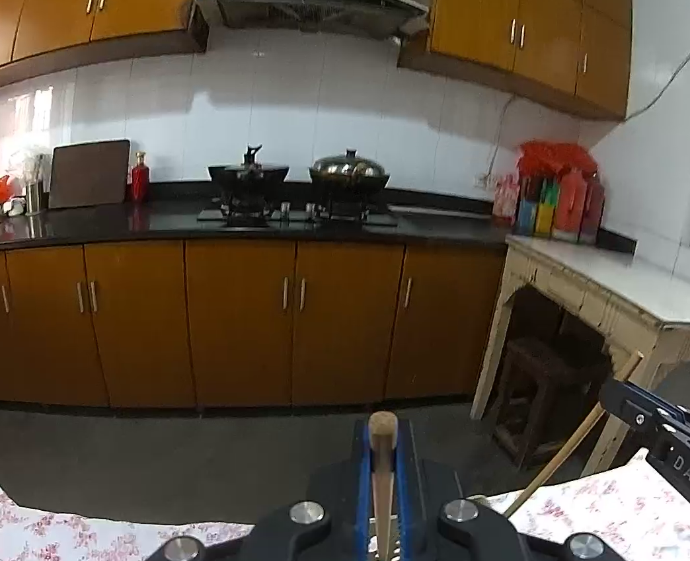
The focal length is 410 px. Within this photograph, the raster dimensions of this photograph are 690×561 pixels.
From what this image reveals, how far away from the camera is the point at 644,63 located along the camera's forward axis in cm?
142.1

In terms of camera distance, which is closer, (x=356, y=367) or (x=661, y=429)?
(x=661, y=429)

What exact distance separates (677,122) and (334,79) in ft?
5.26

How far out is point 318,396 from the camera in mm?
1565

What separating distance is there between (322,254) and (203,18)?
113.9 cm

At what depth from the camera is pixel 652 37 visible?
1327mm

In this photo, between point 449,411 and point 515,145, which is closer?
point 449,411

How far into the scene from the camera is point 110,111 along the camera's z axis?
1552mm

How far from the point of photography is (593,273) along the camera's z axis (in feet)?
3.38

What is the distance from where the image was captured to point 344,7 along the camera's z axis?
127.2 cm

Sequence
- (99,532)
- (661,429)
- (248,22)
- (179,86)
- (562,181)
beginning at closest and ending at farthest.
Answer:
(661,429) < (99,532) < (248,22) < (179,86) < (562,181)

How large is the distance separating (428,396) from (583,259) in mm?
919

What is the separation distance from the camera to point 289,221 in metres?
1.42

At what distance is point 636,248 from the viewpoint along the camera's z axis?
1596mm

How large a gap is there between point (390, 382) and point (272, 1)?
1563mm

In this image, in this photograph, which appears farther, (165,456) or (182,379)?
(182,379)

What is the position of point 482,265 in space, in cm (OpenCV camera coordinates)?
(52.3, -6.4, 150.0)

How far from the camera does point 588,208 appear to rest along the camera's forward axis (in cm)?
174.6

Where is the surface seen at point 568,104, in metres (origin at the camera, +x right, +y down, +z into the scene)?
(1.107, -0.950, 1.727)

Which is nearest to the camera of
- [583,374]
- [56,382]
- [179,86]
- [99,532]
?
[99,532]

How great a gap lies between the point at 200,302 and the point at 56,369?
0.70 metres

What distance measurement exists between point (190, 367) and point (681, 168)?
223.6 centimetres

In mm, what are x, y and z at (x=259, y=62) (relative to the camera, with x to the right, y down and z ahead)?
(-401, -996, 1628)
